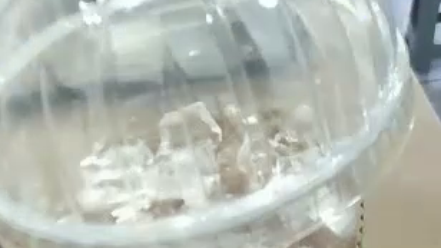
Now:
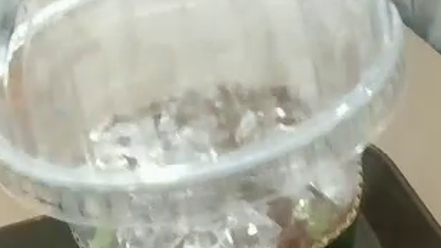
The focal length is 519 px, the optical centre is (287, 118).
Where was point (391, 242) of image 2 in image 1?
out of view
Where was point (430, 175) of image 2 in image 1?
out of view
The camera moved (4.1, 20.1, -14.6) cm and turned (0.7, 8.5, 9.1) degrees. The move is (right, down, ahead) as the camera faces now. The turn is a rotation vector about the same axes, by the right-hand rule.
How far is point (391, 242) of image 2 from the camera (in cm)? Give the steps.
In image 1: out of view, so can't triangulate
Depth ≈ 23.4 cm
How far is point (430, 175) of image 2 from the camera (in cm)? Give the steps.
In image 1: out of view, so can't triangulate
Depth ≈ 27.8 cm
